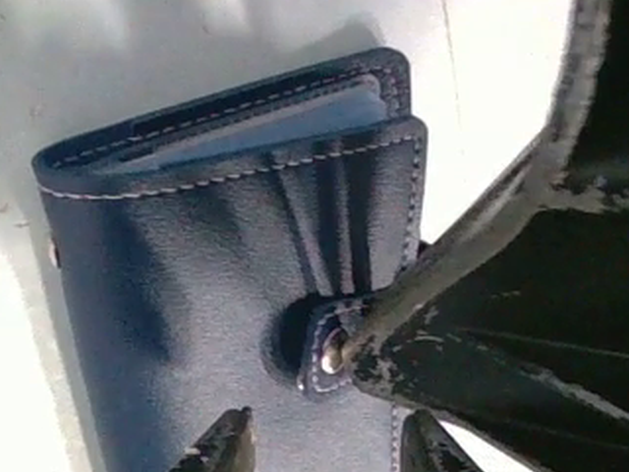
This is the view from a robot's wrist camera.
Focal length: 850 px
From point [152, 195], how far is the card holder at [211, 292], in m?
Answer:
0.024 meters
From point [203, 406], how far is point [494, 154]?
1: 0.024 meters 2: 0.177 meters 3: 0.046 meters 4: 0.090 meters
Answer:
4
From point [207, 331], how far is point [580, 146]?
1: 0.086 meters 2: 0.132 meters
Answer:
1
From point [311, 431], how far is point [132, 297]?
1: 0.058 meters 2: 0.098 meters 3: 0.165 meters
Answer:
1
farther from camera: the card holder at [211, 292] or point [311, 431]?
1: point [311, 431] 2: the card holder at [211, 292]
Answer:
1
